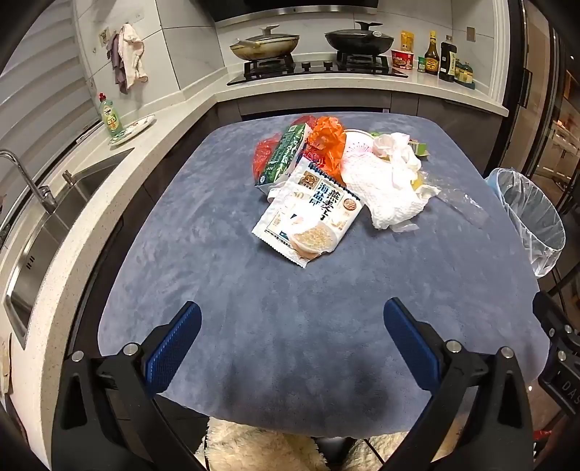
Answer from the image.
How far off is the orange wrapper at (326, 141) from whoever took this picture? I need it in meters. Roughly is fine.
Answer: Roughly 0.26 m.
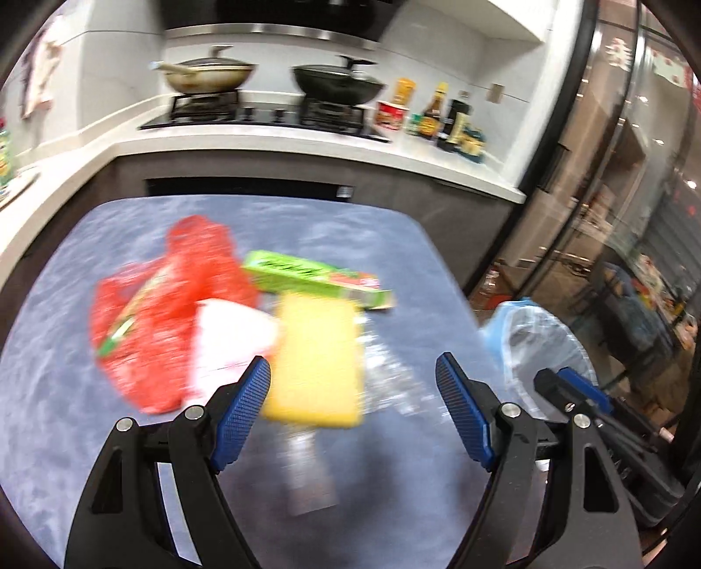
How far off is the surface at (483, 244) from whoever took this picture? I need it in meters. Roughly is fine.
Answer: Roughly 0.99 m.
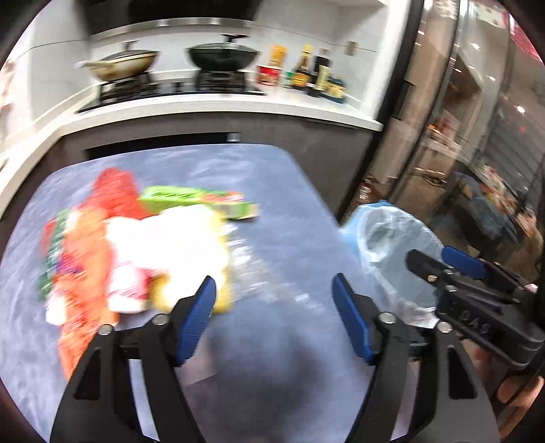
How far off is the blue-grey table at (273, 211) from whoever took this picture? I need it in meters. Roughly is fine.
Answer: Roughly 0.33 m.
